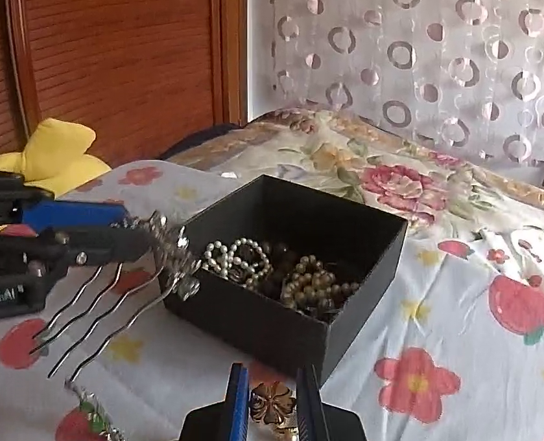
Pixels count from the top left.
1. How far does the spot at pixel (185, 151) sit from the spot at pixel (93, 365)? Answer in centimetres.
96.1 cm.
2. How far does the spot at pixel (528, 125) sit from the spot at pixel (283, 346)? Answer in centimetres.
196.0 cm.
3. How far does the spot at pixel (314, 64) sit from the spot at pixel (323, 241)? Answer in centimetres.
200.6 cm.
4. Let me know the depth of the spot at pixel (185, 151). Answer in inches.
44.7 in.
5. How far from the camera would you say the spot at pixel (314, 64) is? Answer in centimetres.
209.8 cm.
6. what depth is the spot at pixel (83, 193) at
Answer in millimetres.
442 mm.
